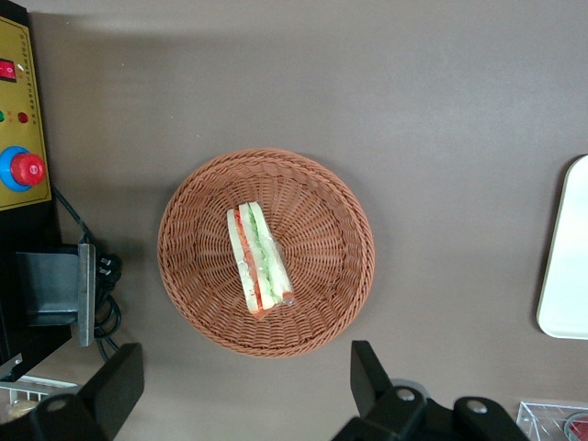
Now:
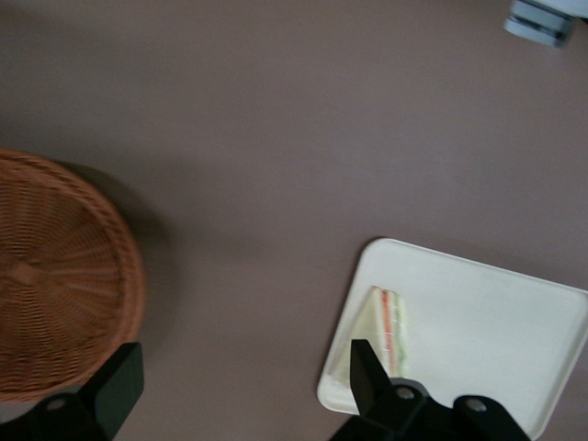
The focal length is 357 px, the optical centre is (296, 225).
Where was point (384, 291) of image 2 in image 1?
out of view
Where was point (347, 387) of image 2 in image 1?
[567, 313]
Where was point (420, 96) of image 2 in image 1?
out of view
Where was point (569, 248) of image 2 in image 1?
out of view
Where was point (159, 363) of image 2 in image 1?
[380, 315]
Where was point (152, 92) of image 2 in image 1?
[340, 73]
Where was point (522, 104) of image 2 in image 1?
out of view
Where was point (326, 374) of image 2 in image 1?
[543, 303]
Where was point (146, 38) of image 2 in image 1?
[328, 26]
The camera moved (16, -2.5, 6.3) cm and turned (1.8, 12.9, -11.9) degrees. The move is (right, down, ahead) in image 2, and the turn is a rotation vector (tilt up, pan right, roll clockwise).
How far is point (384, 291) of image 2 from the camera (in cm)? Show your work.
In image 1: out of view, so can't triangulate
Estimated depth ≈ 49.2 cm
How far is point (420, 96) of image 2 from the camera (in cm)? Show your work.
In image 1: out of view, so can't triangulate
Estimated depth ≈ 44.8 cm
